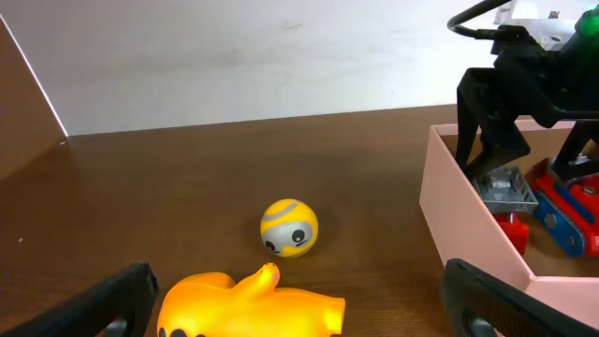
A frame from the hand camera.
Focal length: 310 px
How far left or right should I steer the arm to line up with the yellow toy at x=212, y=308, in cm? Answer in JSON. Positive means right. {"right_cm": -6}
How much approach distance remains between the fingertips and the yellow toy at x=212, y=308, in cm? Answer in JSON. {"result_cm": 8}
